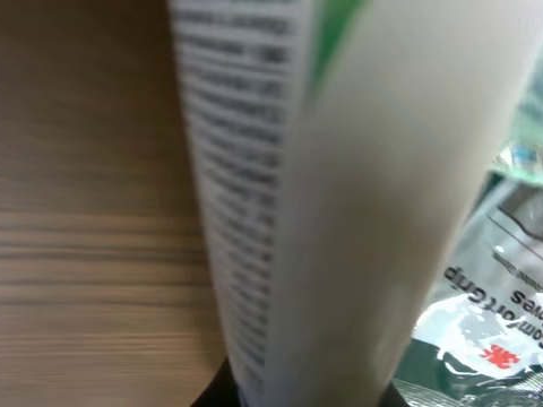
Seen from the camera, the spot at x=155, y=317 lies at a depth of five inches.
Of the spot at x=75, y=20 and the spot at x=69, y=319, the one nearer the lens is the spot at x=75, y=20.
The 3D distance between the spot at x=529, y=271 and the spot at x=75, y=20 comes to six inches.
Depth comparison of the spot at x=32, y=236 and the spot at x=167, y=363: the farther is the spot at x=167, y=363.
